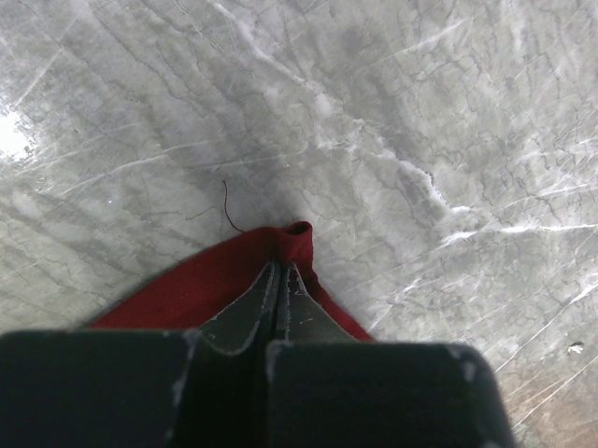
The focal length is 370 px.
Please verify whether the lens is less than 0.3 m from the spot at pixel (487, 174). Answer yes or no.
yes

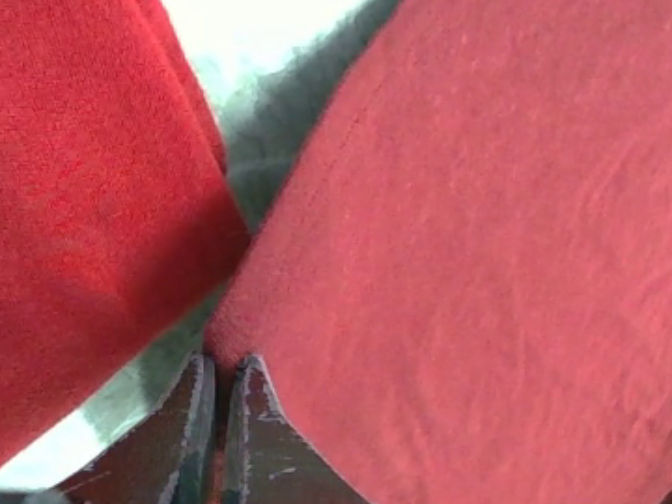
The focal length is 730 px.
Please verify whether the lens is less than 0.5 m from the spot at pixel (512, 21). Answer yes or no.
yes

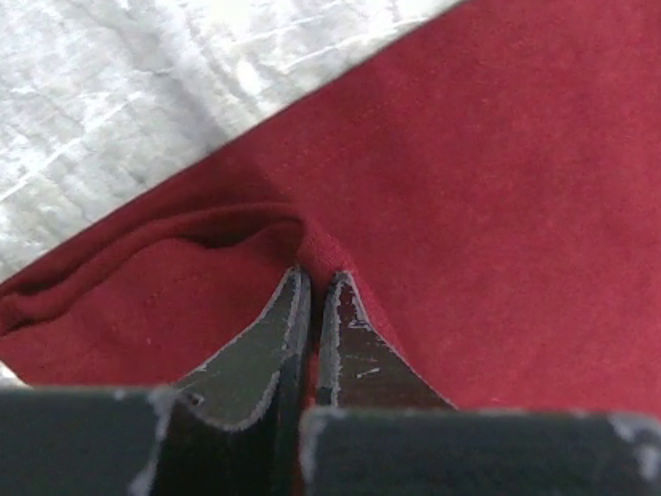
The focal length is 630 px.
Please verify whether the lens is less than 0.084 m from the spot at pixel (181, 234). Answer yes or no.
no

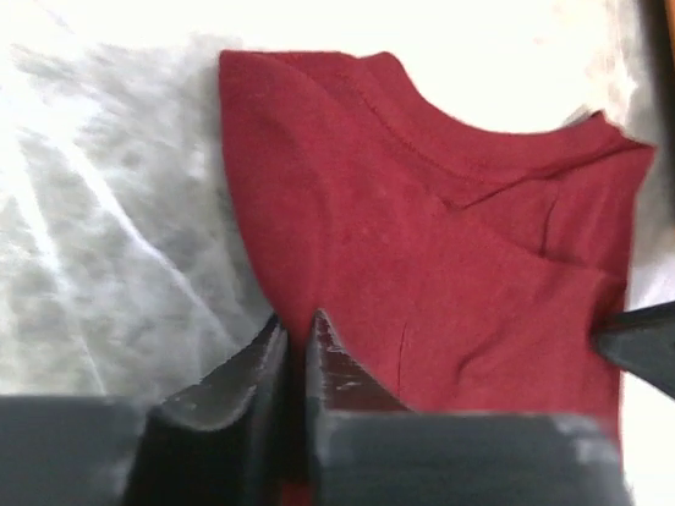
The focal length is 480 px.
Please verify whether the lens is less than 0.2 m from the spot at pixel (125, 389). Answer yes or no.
yes

